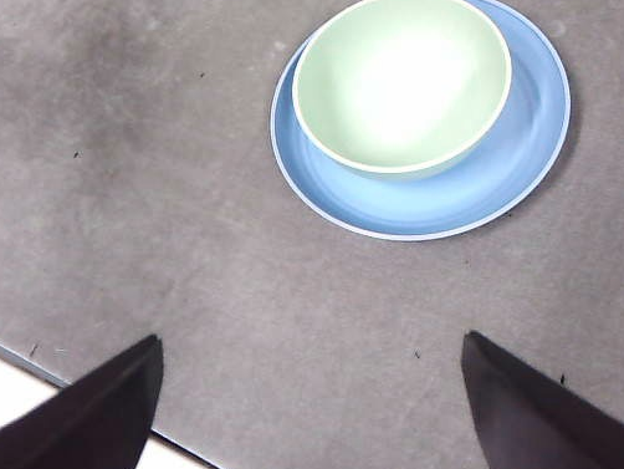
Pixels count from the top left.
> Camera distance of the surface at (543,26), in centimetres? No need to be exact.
41 cm
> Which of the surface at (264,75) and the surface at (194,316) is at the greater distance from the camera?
the surface at (264,75)
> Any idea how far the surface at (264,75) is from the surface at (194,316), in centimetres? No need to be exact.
20 cm
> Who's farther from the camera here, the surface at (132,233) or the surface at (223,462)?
the surface at (132,233)
